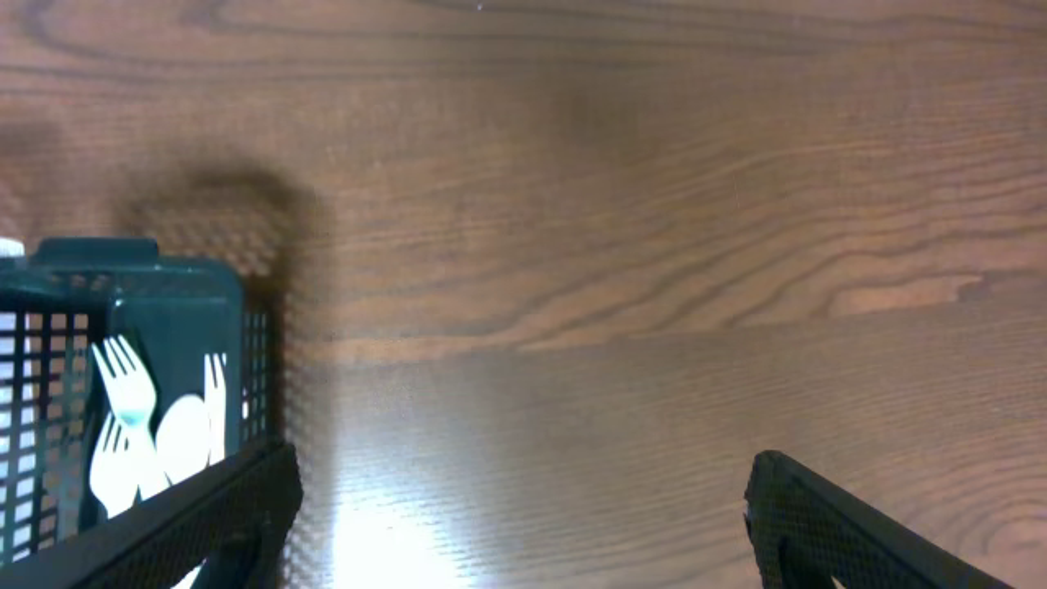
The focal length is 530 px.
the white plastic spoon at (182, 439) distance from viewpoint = 323mm
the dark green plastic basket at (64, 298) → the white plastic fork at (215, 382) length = 91mm
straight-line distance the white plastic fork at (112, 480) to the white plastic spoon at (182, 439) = 46mm
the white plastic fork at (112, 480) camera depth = 317mm
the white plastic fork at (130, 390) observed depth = 322mm
